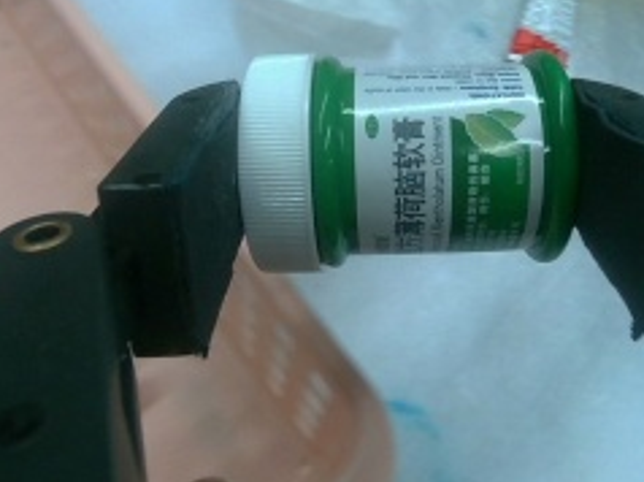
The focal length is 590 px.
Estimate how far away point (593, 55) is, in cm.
30.0
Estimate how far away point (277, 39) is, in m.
0.278
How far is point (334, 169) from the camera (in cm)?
8.7
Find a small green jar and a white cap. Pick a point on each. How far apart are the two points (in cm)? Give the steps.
Small green jar: pixel (404, 158), depth: about 8.7 cm
White cap: pixel (274, 188), depth: about 8.6 cm
Gap across the image: about 1.9 cm
Depth gap = 8.7 - 8.6 = 0.1 cm
Distance = sqrt(gap across the image^2 + depth gap^2) = sqrt(1.9^2 + 0.1^2) = 1.9 cm
